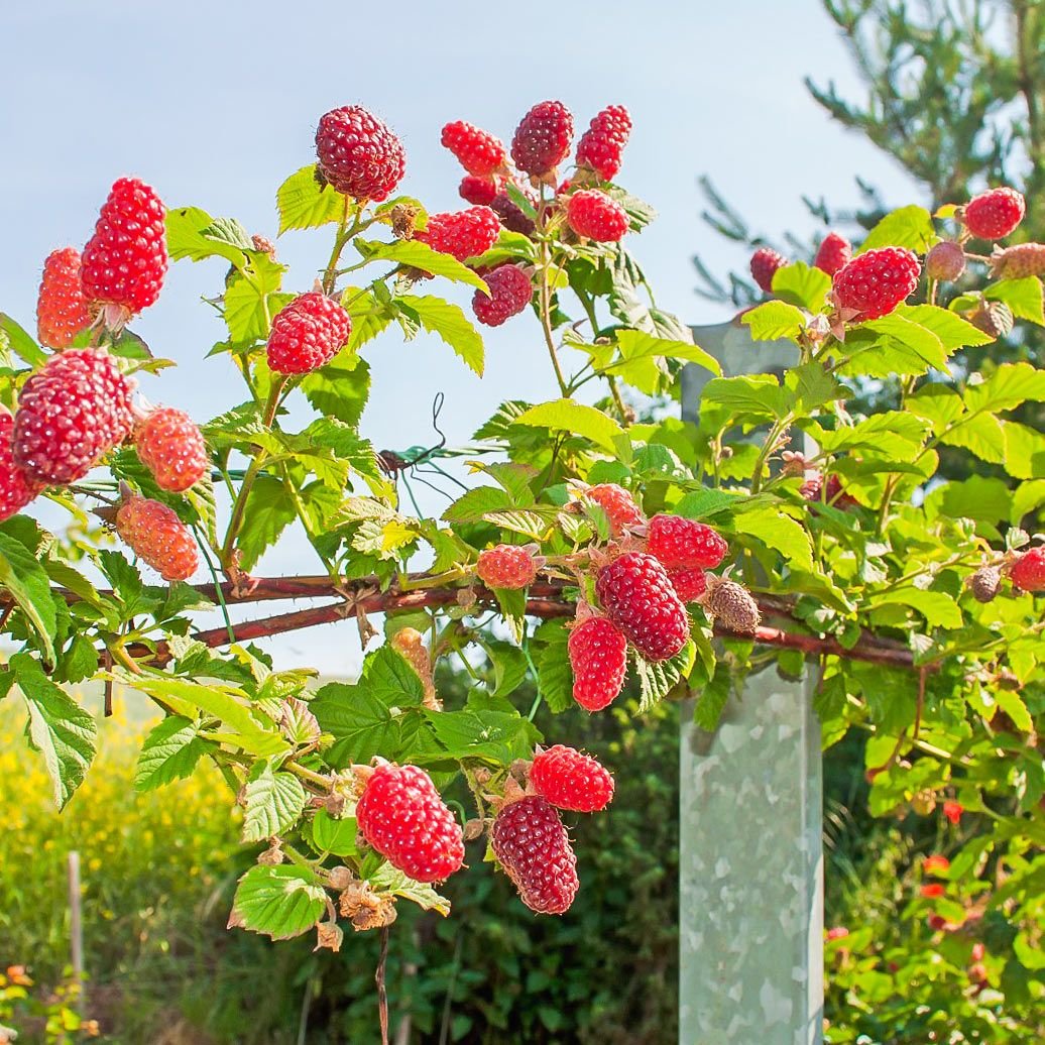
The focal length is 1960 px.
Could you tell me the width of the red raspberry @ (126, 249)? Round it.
The span of the red raspberry @ (126, 249) from edge to edge is 2 centimetres.
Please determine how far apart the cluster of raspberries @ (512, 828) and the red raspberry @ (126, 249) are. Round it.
distance from the cluster of raspberries @ (512, 828) to the red raspberry @ (126, 249) is roughly 20 centimetres
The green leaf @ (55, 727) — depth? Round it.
The depth of the green leaf @ (55, 727) is 57 centimetres.
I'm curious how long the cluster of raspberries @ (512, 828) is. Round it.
End to end, the cluster of raspberries @ (512, 828) spans about 7 centimetres.
